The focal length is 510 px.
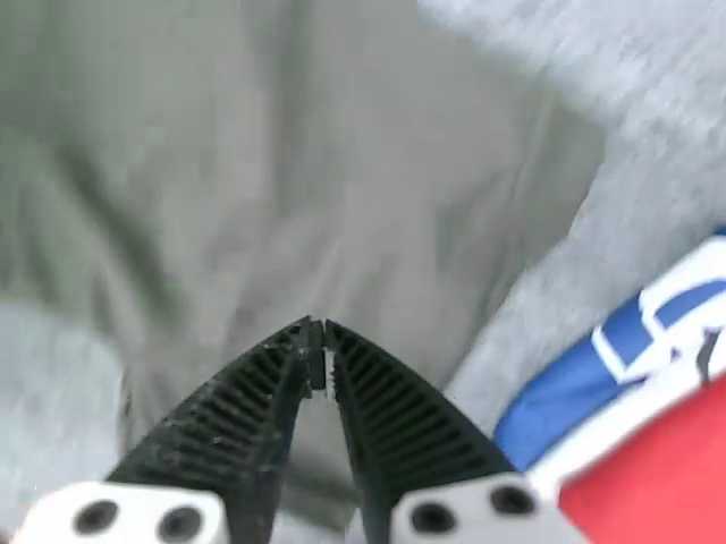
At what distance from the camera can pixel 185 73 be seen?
18.7cm

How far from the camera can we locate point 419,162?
7.86 inches

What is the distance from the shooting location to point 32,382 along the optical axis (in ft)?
0.77

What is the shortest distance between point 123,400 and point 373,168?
0.514 ft

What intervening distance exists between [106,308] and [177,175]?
6.9 cm

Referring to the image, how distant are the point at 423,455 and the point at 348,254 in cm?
13.0

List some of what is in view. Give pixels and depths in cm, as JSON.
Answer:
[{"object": "blue-and-white shirt", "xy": [613, 375], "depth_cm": 20.6}]

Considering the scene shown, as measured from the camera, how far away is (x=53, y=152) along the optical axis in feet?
0.65

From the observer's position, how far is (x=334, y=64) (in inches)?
7.35

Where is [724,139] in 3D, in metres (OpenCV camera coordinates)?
(0.141, -0.048, 0.198)

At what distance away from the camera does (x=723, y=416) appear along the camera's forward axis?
0.17m

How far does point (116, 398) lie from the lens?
0.24 m

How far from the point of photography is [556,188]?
0.670ft

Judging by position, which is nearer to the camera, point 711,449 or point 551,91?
point 711,449

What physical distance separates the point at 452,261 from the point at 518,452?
8.7 centimetres

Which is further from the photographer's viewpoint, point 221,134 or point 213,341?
point 213,341

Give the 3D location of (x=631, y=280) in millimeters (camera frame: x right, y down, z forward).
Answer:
(116, 7, 219)

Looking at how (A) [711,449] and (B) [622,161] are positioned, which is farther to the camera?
(B) [622,161]
